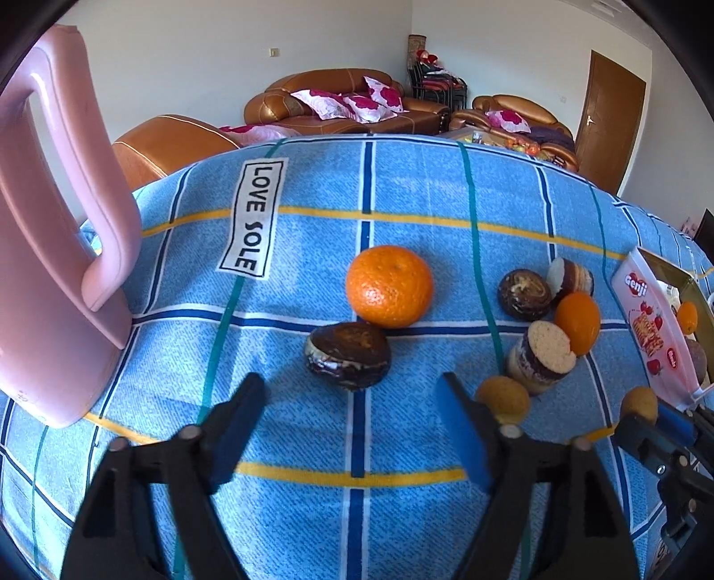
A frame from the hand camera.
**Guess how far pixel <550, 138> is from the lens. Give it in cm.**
I'd say 201.0cm.

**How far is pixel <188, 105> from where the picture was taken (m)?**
It's roughly 1.327m from the lens.

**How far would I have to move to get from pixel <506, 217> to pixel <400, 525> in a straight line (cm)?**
Looks like 21.0cm.

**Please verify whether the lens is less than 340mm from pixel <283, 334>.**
yes

